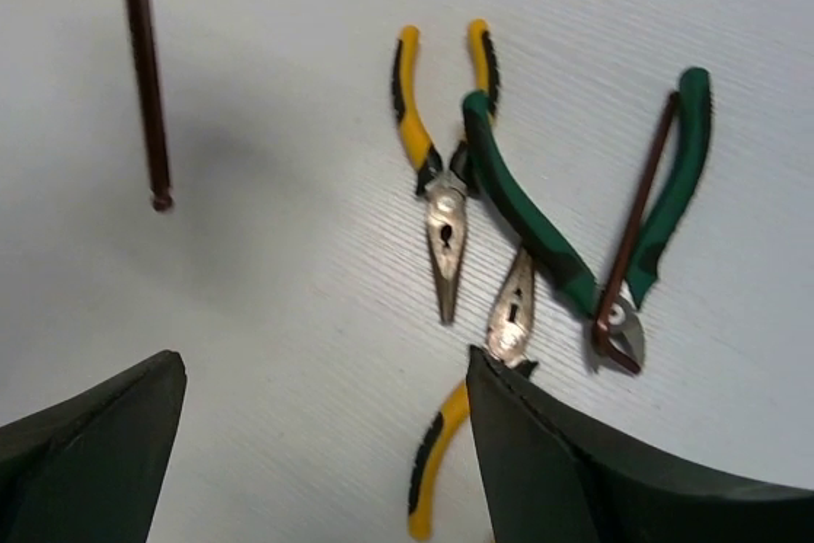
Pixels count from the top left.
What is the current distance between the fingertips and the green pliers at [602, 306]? 17.1 cm.
